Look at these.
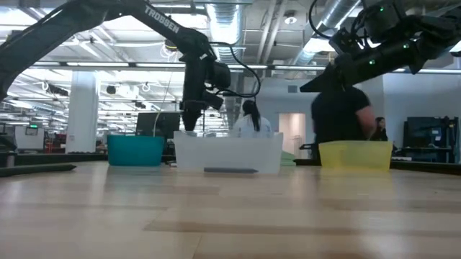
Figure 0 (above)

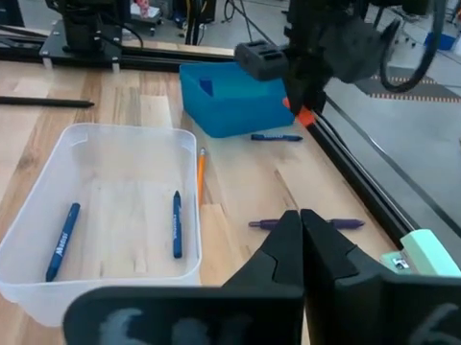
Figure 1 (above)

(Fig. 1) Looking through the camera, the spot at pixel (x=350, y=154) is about 461 millimeters away.
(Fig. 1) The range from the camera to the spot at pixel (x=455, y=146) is 2478 millimeters.
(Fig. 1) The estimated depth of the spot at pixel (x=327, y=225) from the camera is 88 millimeters.
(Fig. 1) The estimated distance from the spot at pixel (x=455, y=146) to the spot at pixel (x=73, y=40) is 2914 millimeters.
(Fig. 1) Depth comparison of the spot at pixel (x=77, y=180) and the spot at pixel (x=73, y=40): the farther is the spot at pixel (x=73, y=40).
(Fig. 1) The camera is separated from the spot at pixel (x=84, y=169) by 354 millimeters.
